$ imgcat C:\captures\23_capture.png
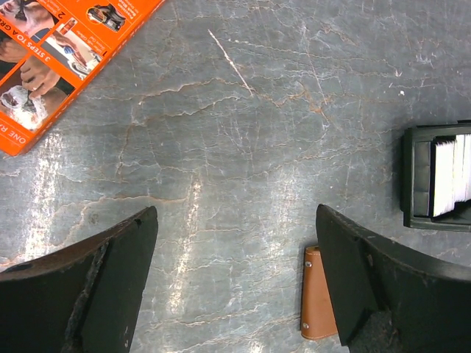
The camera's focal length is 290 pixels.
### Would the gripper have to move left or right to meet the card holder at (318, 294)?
right

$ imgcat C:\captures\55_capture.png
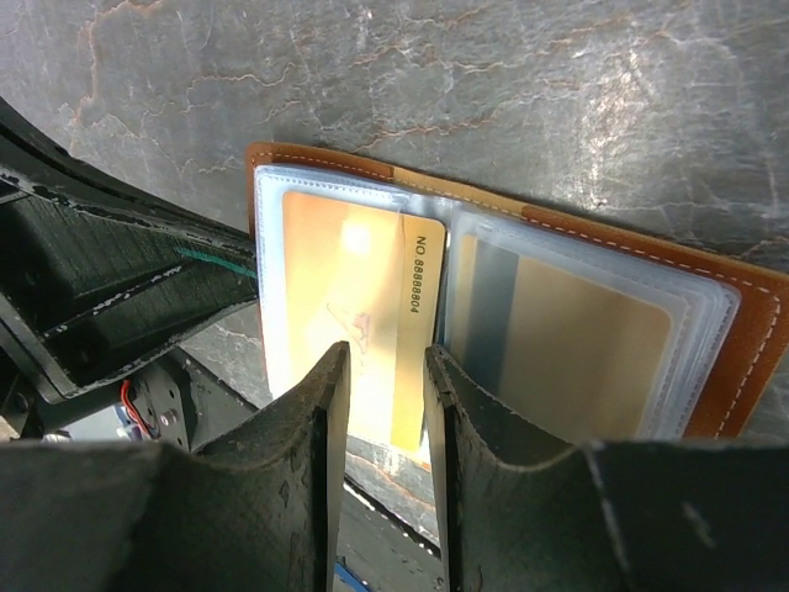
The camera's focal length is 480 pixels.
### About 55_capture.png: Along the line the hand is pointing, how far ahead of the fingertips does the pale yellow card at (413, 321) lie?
0.8 centimeters

